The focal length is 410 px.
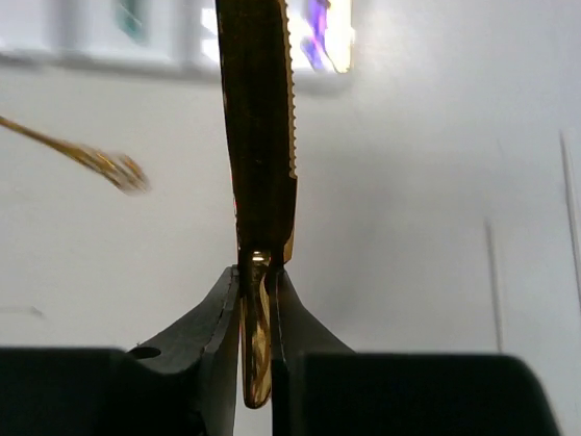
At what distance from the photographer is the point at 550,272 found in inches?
11.12

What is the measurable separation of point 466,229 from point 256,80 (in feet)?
0.742

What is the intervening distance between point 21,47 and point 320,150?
220mm

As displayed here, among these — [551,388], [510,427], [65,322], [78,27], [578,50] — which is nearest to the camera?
[510,427]

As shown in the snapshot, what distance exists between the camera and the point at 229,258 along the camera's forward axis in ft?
1.012

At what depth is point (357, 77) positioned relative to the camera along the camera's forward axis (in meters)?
0.263

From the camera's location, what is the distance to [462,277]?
0.291m

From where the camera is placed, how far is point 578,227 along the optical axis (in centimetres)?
27.2

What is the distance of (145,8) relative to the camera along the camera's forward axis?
26.2 centimetres

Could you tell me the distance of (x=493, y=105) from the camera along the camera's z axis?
259 millimetres

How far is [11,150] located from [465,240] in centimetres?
34.2

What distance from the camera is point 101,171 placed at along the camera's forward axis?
301 mm

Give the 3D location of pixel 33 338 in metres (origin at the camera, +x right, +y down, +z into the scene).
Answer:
(-0.234, 0.110, 0.356)

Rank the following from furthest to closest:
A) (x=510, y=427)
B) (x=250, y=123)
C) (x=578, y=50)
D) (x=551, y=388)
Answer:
(x=551, y=388) > (x=578, y=50) > (x=250, y=123) > (x=510, y=427)

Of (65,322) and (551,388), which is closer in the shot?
(551,388)

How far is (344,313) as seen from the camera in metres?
0.310

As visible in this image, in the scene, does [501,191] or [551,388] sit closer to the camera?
[501,191]

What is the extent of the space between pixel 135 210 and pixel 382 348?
217 millimetres

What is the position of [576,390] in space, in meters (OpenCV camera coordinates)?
(0.213, 0.129, 0.304)

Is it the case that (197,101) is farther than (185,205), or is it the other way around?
(185,205)

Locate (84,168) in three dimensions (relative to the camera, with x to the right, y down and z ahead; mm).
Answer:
(-155, -38, 302)

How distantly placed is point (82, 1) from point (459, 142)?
0.860 ft

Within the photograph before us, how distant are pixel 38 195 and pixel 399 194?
0.275m
